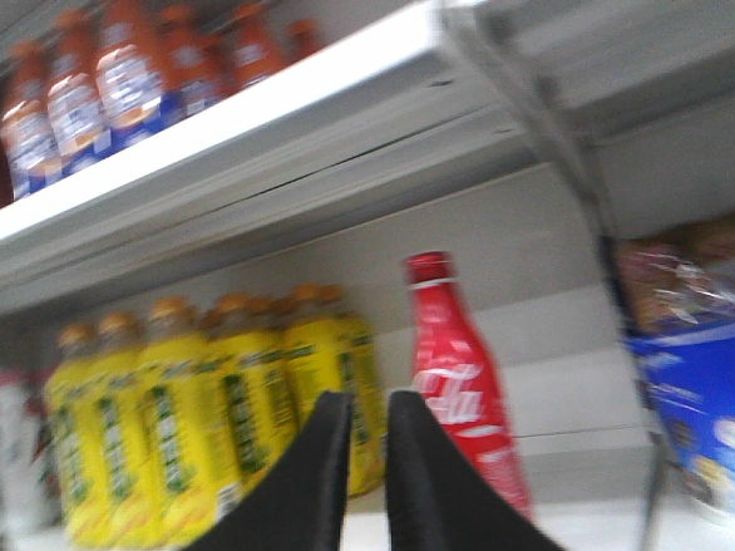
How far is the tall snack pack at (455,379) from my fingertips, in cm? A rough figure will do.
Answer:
roughly 25 centimeters
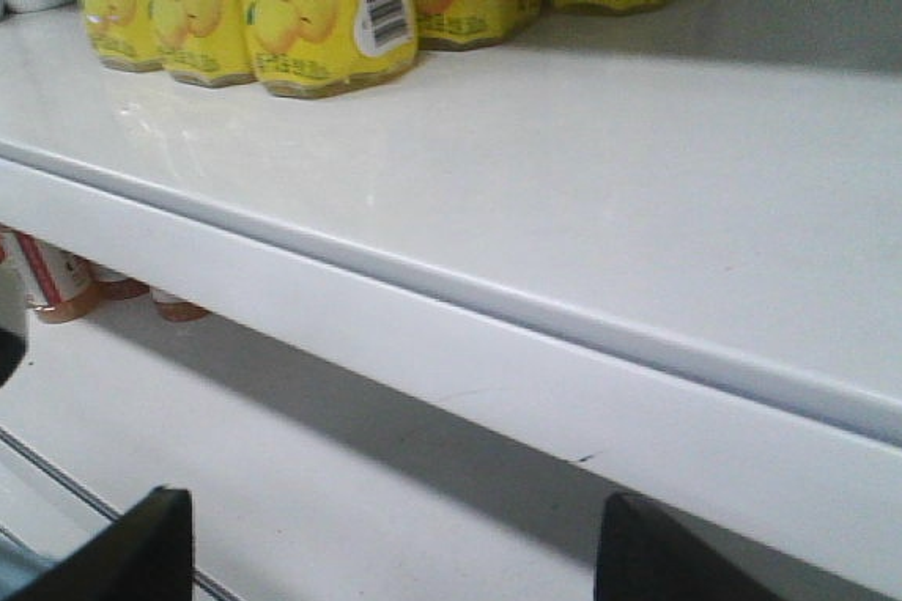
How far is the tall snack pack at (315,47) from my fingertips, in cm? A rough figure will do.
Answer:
roughly 25 centimeters
